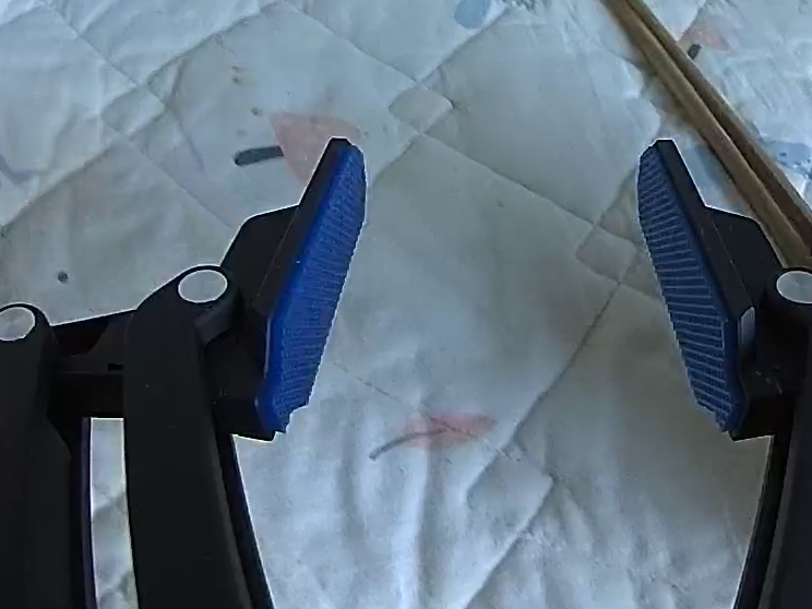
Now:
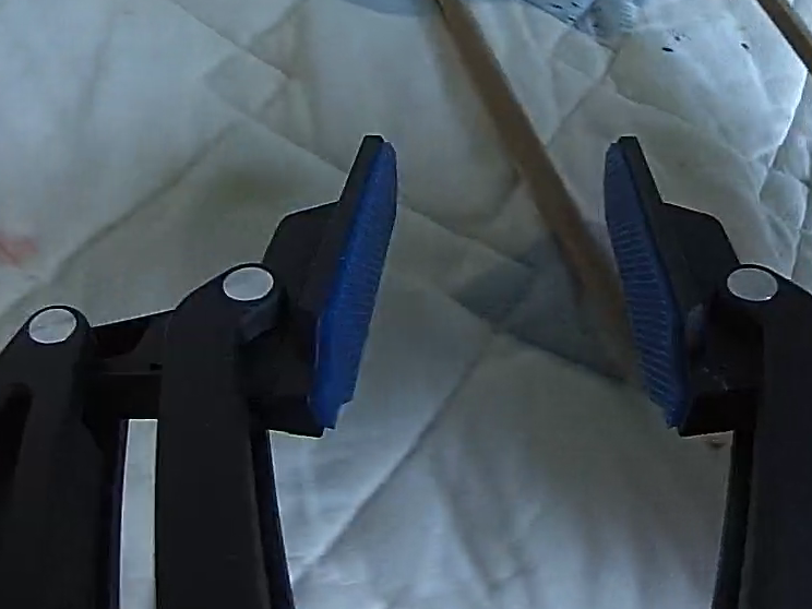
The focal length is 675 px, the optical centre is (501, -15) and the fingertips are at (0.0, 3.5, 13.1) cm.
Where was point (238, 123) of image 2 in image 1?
[615, 290]
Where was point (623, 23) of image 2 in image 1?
out of view
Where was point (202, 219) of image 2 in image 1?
[615, 371]
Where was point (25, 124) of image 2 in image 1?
[445, 317]
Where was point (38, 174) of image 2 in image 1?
[471, 358]
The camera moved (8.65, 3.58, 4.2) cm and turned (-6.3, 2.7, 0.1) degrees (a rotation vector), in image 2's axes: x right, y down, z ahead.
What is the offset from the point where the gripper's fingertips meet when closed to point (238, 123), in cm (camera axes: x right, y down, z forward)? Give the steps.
In image 1: (615, 290)
Lens distortion: too large to triangulate
Depth by eye ~ 14.5 cm
Right of the camera ~ -6.1 cm
Down from the camera ~ 3.2 cm
Offset = (right, down, depth) - fingertips = (-6.1, 3.2, 14.5) - (0.0, 3.5, 13.1) = (-6.1, -0.3, 1.4) cm
Between the fingers? no
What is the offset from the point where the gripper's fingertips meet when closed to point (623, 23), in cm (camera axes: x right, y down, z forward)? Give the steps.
In image 1: out of view, so can't triangulate
Depth by eye ~ 20.8 cm
Right of the camera = (x - centre x) * depth / focal length = (623 - 501) * 20.8 / 675 = 3.8 cm
Down from the camera = (y - centre y) * depth / focal length = (23 - (-15)) * 20.8 / 675 = 1.2 cm
Offset = (right, down, depth) - fingertips = (3.8, 1.2, 20.8) - (0.0, 3.5, 13.1) = (3.8, -2.3, 7.7) cm
Between the fingers? no
